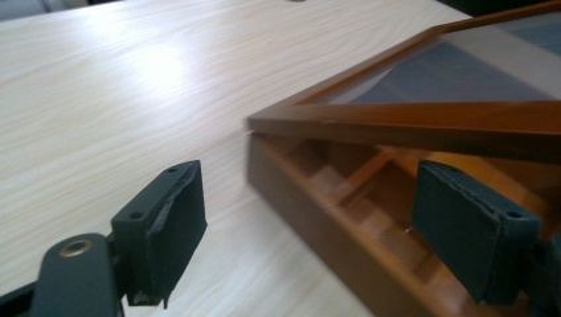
Check which of the spot at pixel 353,112 and the spot at pixel 44,238 is farther from the camera. spot at pixel 44,238
Kindly provide the distance between the spot at pixel 271,131 and the spot at pixel 353,112. I need it in cm. 5.4
depth from camera for the spot at pixel 109,23
I need it in cm. 33.8
